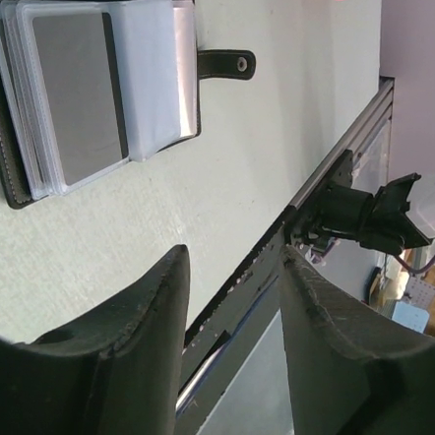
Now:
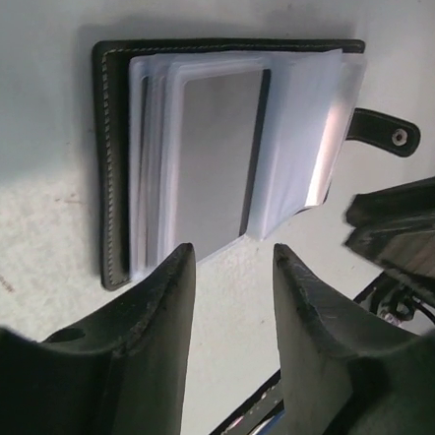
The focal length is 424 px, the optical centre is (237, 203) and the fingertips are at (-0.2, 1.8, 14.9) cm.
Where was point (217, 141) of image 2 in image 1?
[77, 74]
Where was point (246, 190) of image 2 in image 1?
[117, 118]
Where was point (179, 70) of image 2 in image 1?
[24, 9]
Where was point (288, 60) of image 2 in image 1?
[123, 5]
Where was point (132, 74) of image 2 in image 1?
out of view
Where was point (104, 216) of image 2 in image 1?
out of view
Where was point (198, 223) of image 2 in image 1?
[82, 151]
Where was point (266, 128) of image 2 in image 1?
[120, 64]
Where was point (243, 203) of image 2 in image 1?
[118, 130]
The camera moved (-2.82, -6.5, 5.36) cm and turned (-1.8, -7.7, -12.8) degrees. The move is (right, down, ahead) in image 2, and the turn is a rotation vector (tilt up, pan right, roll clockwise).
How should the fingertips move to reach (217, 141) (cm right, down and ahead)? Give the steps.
Match in image 1: (77, 74)
Lens distortion: small
With the camera's turn undone = (77, 74) rotated by (1.8, 7.7, 12.8) degrees = (170, 39)
Disparity in y = 39 - 141 = -102 px
Pixels from centre = 39 - 203 = -164 px
Depth = (focal length × move down - pixels from centre × move ahead) / disparity = (424 × (-6.5) - (-164) × 5.36) / (-102) = (-2756 - (-879.04)) / (-102) = -1876.96 / (-102) = 18.4 cm
Right of the camera = (x - centre x) × depth / focal length = (217 - 237) × 18.4 / 424 = -0.9 cm
Down from the camera = (y - centre y) × depth / focal length = (141 - 203) × 18.4 / 424 = -2.7 cm
From the fingertips = (right, down, depth) - fingertips = (-0.9, -2.7, 18.4) - (-0.2, 1.8, 14.9) = (-0.7, -4.5, 3.5) cm
Between the fingers? no
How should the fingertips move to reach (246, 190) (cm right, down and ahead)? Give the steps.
Match in image 1: (117, 118)
Lens distortion: small
With the camera's turn undone = (117, 118) rotated by (1.8, 7.7, 12.8) degrees = (198, 89)
Disparity in y = 89 - 190 = -101 px
Pixels from centre = 89 - 203 = -114 px
Depth = (focal length × move down - pixels from centre × move ahead) / disparity = (424 × (-6.5) - (-114) × 5.36) / (-101) = (-2756 - (-611.04)) / (-101) = -2144.96 / (-101) = 21.2 cm
Right of the camera = (x - centre x) × depth / focal length = (246 - 237) × 21.2 / 424 = 0.4 cm
Down from the camera = (y - centre y) × depth / focal length = (190 - 203) × 21.2 / 424 = -0.6 cm
From the fingertips = (right, down, depth) - fingertips = (0.4, -0.6, 21.2) - (-0.2, 1.8, 14.9) = (0.6, -2.4, 6.3) cm
Between the fingers? no
